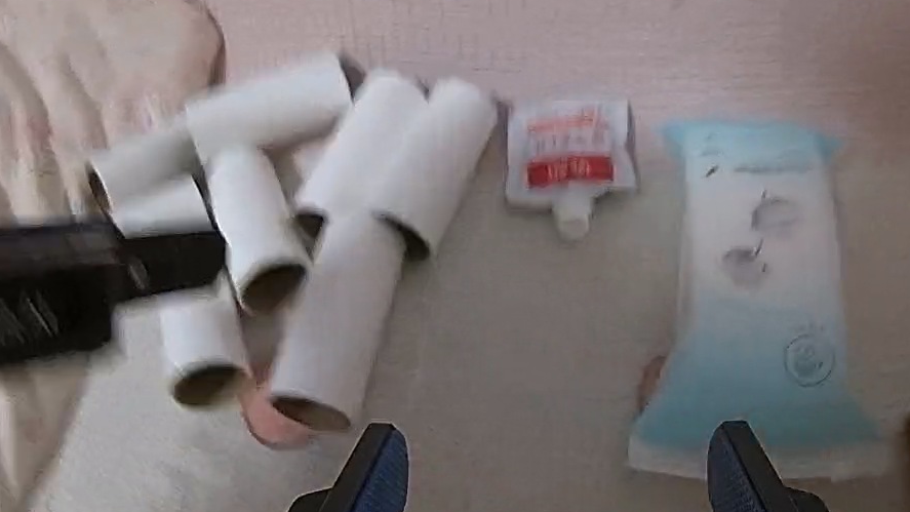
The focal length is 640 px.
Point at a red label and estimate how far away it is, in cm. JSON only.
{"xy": [589, 164], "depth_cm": 35.2}
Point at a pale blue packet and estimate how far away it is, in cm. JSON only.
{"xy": [759, 354], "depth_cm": 26.4}
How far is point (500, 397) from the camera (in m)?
0.28
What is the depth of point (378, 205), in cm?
31.4
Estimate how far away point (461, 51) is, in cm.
35.6
